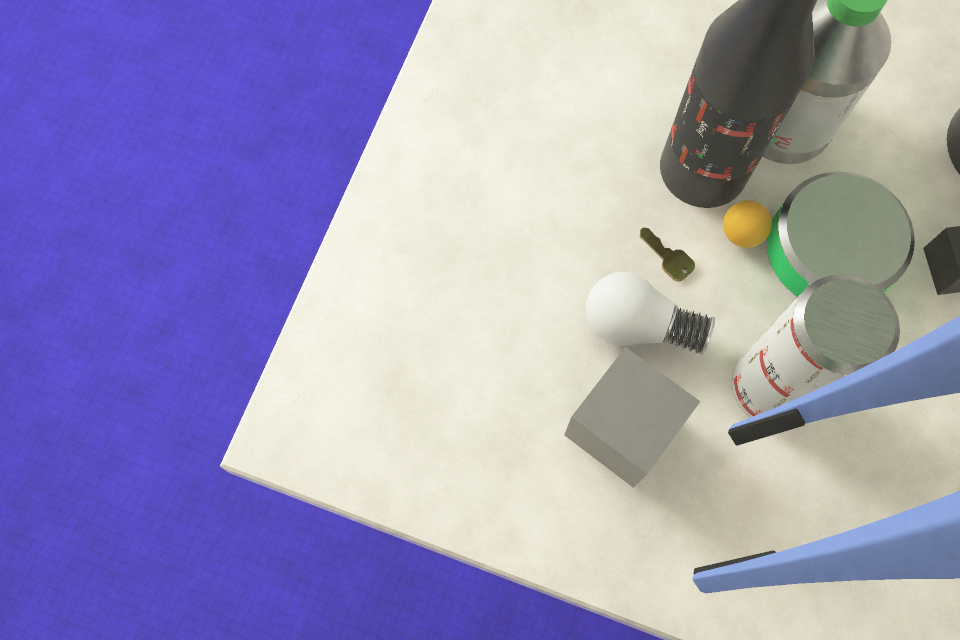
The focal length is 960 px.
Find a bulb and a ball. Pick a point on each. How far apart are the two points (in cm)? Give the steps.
Bulb: at (643, 315), depth ~ 57.9 cm
Ball: at (747, 224), depth ~ 61.1 cm
Gap in the image plane ~ 9.2 cm
Depth gap = 61.1 - 57.9 = 3.2 cm
Total distance = sqrt(gap in the image plane**2 + depth gap**2) = sqrt(9.2**2 + 3.2**2) = 9.7 cm
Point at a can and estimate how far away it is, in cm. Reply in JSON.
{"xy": [816, 343], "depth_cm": 47.6}
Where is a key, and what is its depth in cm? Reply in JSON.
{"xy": [669, 256], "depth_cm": 63.1}
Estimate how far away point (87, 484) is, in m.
1.442
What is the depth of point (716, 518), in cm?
58.2
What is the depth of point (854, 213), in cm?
60.6
